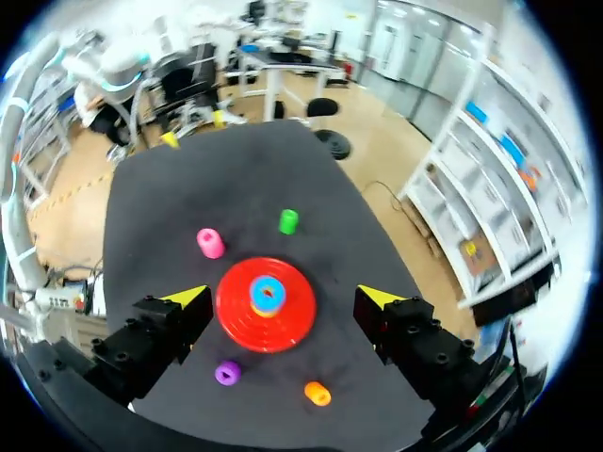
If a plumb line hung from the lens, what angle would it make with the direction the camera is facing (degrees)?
roughly 32°
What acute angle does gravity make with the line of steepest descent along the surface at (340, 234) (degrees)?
roughly 90°
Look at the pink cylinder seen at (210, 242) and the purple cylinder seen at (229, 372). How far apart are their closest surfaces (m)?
roughly 0.19 m
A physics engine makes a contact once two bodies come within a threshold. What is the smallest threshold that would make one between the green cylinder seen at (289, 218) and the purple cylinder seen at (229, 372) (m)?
roughly 0.26 m
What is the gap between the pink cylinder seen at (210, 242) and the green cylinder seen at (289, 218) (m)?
roughly 0.12 m
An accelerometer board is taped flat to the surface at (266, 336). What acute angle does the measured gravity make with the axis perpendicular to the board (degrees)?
roughly 2°
